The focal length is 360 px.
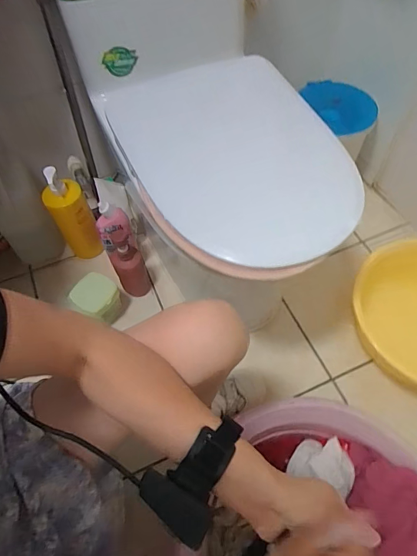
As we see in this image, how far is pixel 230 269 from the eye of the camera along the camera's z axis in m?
0.514

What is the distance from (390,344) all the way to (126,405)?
79.4 cm

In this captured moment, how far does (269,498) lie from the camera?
308 millimetres

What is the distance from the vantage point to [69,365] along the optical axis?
1.042ft

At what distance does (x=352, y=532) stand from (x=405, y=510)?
37.9 cm

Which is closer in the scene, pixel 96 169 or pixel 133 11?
pixel 133 11

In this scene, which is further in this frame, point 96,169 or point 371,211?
point 371,211

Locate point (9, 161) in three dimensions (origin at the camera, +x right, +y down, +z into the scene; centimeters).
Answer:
(-48.5, -28.3, 87.4)

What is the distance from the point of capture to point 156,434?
0.329m

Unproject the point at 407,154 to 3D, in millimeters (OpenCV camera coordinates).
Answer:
(575, -357, 1040)

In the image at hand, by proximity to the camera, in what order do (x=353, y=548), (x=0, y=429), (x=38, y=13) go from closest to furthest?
(x=353, y=548), (x=0, y=429), (x=38, y=13)

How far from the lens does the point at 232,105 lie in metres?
0.742

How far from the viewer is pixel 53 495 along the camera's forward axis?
416 mm

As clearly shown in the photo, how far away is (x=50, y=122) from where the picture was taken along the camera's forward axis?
924 mm

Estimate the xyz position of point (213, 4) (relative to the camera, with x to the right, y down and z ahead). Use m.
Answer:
(0.010, -0.533, 0.701)

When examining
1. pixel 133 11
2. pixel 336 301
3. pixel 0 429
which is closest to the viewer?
pixel 0 429

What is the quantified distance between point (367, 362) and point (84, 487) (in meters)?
0.699

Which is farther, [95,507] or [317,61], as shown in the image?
[317,61]

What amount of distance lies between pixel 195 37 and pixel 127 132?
0.240 meters

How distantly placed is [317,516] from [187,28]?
83.6 cm

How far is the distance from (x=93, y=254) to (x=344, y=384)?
2.446ft

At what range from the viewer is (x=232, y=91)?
2.396 feet

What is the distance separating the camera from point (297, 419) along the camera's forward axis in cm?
66.9
